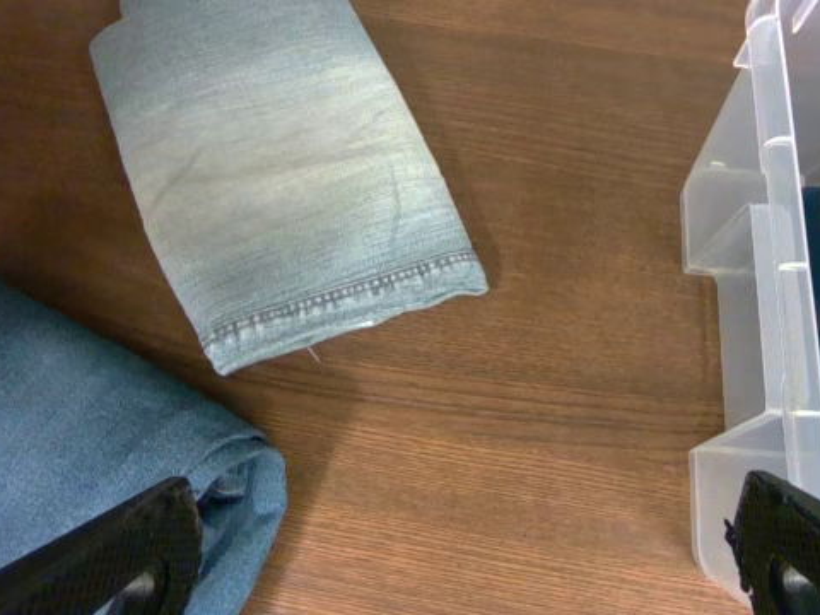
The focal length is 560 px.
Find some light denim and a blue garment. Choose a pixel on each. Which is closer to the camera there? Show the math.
Light denim: at (310, 241), depth: about 29.3 cm
Blue garment: at (64, 426), depth: about 24.7 cm
Compare the depths: 24.7 < 29.3
Closer to the camera: blue garment
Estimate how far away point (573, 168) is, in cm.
35.6
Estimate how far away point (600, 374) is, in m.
0.314
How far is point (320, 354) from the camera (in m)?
0.317
